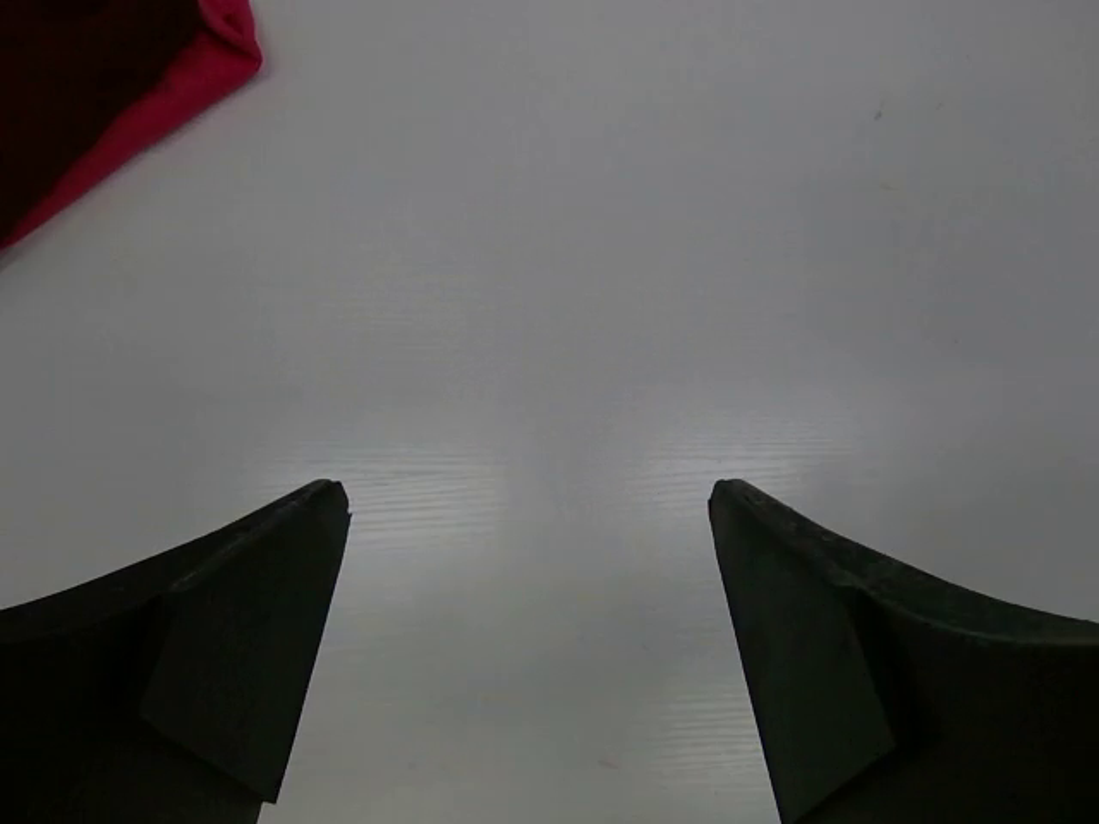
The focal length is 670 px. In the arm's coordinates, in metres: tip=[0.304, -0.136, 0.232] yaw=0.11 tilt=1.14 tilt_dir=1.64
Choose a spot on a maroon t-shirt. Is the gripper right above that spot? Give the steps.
Maroon t-shirt: pixel (67, 88)
Spot straight below the gripper: (508, 553)
Offset right in the picture ≈ -0.233 m
Offset up in the picture ≈ 0.235 m
Picture right, in the arm's axes = (cos(yaw), sin(yaw)) = (cos(0.11), sin(0.11)) = (0.994, 0.110)
Picture up, in the arm's axes = (-sin(yaw), cos(yaw)) = (-0.110, 0.994)
Move = offset right × picture right + offset up × picture up = -0.233 × (0.994, 0.110) + 0.235 × (-0.110, 0.994) = (-0.257, 0.208) m
Goal = tip + move = (0.304, -0.136) + (-0.257, 0.208) = (0.047, 0.072) m
Length of the move = √((-0.257)² + 0.208²) = 0.331 m
Lined up (within 0.02 m)? 0.331 ≥ 0.02, so no
